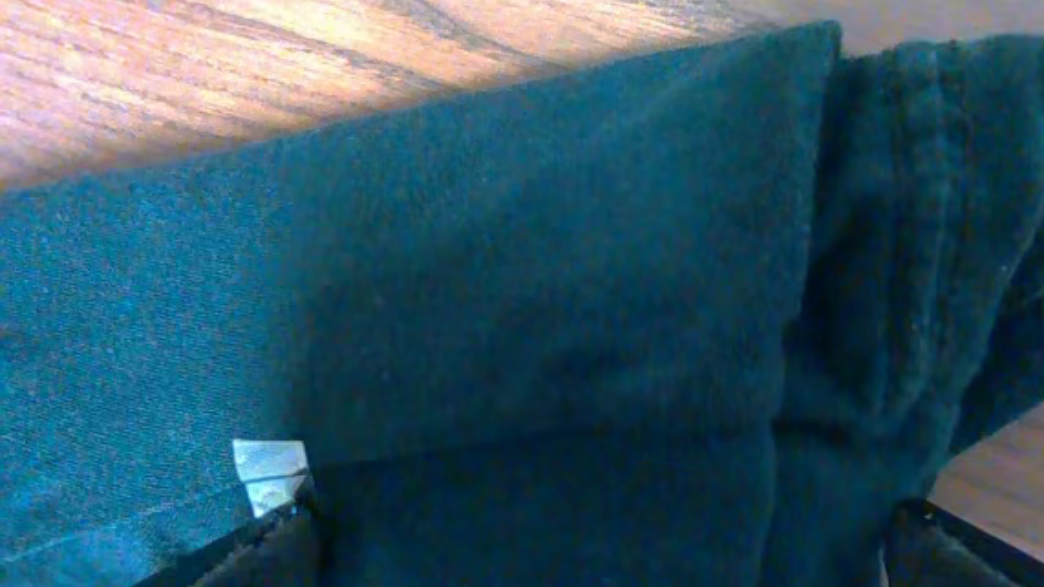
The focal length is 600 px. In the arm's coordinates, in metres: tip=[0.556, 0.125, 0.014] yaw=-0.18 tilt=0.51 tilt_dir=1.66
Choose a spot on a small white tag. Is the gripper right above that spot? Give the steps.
Small white tag: at (271, 463)
Going straight down, the gripper lands at: (585, 528)
Error right in the image: about -0.061 m
Error up in the image: about 0.007 m
Image right, in the arm's axes = (cos(yaw), sin(yaw)) = (cos(-0.18), sin(-0.18)) = (0.984, -0.179)
Image up, in the arm's axes = (-sin(yaw), cos(yaw)) = (0.179, 0.984)
Move = error right * image right + error up * image up = -0.061 * (0.984, -0.179) + 0.007 * (0.179, 0.984) = (-0.059, 0.018) m
New position = tip + move = (0.556, 0.125) + (-0.059, 0.018) = (0.497, 0.143) m
Distance to move = sqrt((-0.059)^2 + 0.018^2) = 0.062 m
Lined up (within 0.02 m)? 0.062 >= 0.02, so no
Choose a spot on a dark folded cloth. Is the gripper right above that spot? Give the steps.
Dark folded cloth: at (547, 359)
Going straight down, the gripper lands at: (585, 528)
Error right in the image: about -0.007 m
Error up in the image: about 0.027 m
Image right, in the arm's axes = (cos(yaw), sin(yaw)) = (cos(-0.18), sin(-0.18)) = (0.984, -0.179)
Image up, in the arm's axes = (-sin(yaw), cos(yaw)) = (0.179, 0.984)
Move = error right * image right + error up * image up = -0.007 * (0.984, -0.179) + 0.027 * (0.179, 0.984) = (-0.002, 0.028) m
New position = tip + move = (0.556, 0.125) + (-0.002, 0.028) = (0.554, 0.153) m
Distance to move = sqrt((-0.002)^2 + 0.028^2) = 0.028 m
Lined up (within 0.02 m)? 0.028 >= 0.02, so no
